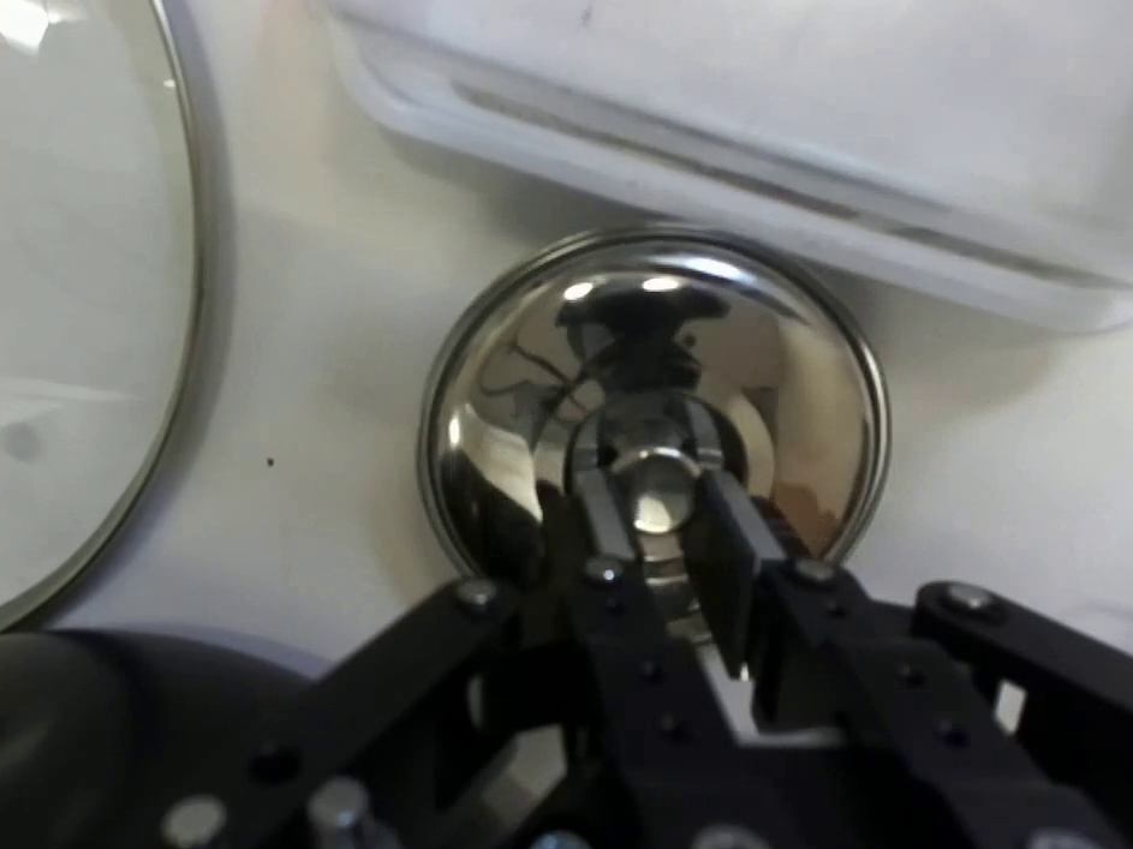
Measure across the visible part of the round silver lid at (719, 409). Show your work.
Real span ≈ 9.5 cm
Endpoints: (429, 389), (888, 422)
Apparent span = √((888 - 429)² + (422 - 389)²) = 460 px
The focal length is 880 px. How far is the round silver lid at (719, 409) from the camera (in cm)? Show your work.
Depth = focal length · real span / apparent span = 880 · 9.5 / 460 = 18.2 cm
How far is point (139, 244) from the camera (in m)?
0.205
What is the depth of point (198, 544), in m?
0.224
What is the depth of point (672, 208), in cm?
18.3
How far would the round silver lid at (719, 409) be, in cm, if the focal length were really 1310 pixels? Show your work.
Depth = focal length · real span / apparent span = 1310 · 9.5 / 460 = 27.1 cm
